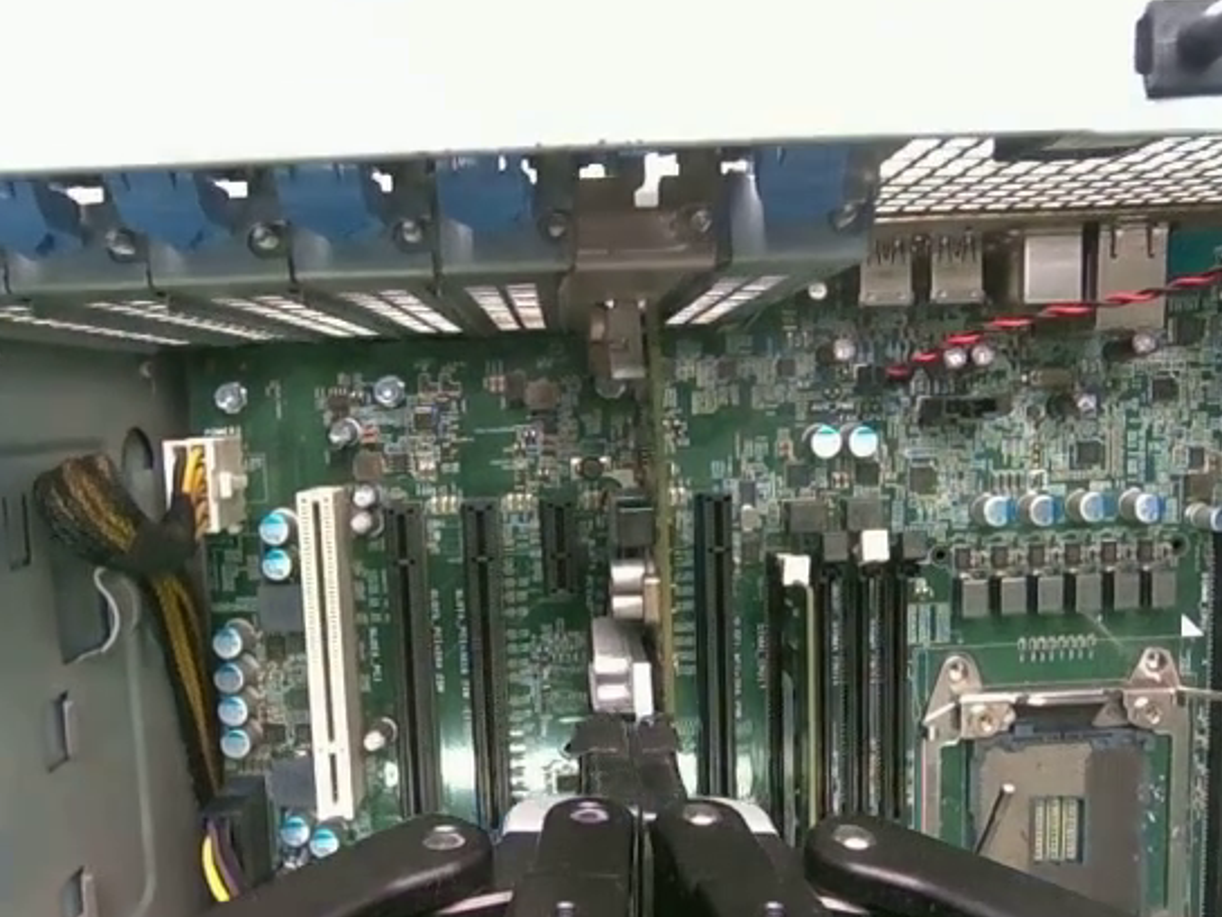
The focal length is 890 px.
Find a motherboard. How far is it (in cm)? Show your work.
Position in the image: (915, 592)
Edge pixels: (217, 644), (1216, 593)
Size in pixels = √((1216 - 217)² + (644 - 593)²) = 1000 px
Real size ≈ 27.1 cm
Distance from the camera = focal length · real size / size in pixels = 890 · 27.1 / 1000 = 24.1 cm
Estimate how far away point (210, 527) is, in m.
0.21
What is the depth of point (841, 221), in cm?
12.4
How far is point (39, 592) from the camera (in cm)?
17.4
